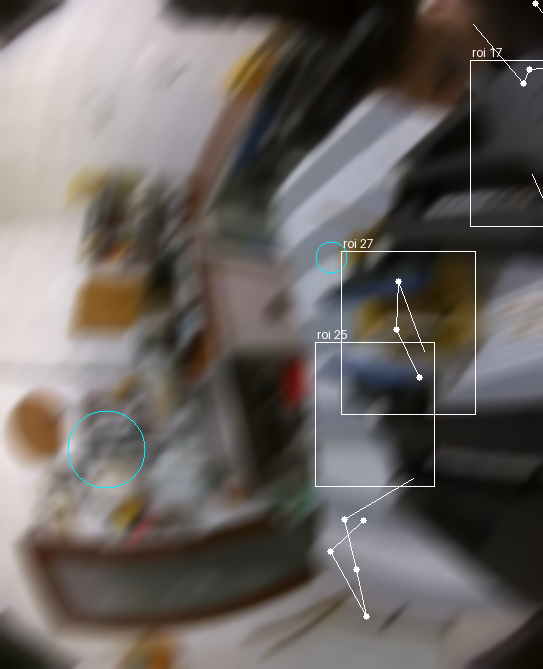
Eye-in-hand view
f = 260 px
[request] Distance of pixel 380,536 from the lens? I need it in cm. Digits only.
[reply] 31.8
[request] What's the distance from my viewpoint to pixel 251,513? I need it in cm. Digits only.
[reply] 122.6
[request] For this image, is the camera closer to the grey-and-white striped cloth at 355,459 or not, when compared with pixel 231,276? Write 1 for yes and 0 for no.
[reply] 1
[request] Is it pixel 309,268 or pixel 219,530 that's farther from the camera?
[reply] pixel 219,530
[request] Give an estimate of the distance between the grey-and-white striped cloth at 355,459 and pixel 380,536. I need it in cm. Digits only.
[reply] 16.4
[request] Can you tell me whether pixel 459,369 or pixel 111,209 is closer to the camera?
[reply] pixel 459,369
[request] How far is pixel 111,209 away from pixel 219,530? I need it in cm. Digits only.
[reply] 223.4
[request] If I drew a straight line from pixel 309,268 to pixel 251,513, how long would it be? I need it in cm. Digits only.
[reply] 136.8
